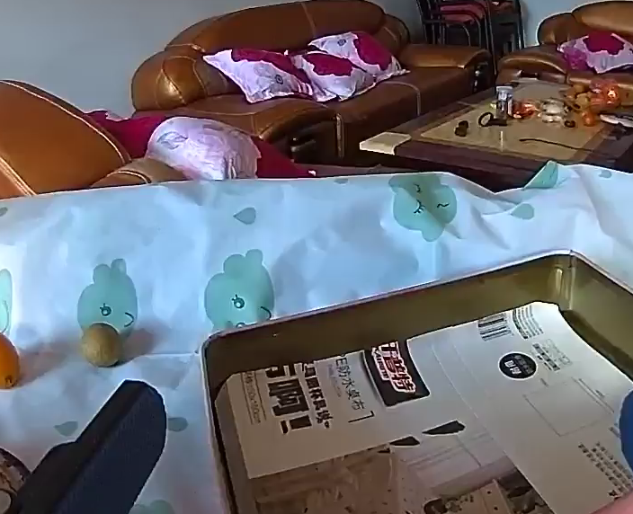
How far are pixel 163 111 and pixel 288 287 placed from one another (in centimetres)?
233.0

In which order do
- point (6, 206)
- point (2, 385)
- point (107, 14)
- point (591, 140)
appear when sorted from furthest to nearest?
1. point (107, 14)
2. point (591, 140)
3. point (6, 206)
4. point (2, 385)

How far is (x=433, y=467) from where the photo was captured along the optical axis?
0.22 meters

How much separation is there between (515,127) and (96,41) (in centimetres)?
194.4

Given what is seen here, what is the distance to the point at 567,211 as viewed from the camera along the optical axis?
0.995 feet

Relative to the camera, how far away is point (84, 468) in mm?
81

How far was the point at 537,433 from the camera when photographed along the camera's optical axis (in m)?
0.23

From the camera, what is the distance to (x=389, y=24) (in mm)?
3603

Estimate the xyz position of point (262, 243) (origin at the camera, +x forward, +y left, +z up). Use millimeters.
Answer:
(329, 33, 8)

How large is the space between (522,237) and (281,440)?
0.17 m

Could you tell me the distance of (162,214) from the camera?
0.35 meters

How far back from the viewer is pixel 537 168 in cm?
142.5

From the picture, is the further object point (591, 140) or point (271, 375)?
point (591, 140)

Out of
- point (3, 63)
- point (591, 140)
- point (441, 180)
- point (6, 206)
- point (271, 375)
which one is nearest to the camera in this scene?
point (271, 375)

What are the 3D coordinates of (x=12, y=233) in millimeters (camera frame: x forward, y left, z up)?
(362, 225, 14)

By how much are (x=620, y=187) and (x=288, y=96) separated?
2.18 meters

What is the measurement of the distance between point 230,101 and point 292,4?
1.07m

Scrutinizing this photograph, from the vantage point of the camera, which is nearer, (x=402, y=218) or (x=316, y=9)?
(x=402, y=218)

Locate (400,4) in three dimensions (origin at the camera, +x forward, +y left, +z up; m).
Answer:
(4.069, -0.635, 2.028)

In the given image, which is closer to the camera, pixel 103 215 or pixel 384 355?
pixel 384 355

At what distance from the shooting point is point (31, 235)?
0.36 meters

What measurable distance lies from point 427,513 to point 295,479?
0.188ft

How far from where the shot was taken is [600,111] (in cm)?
181.7
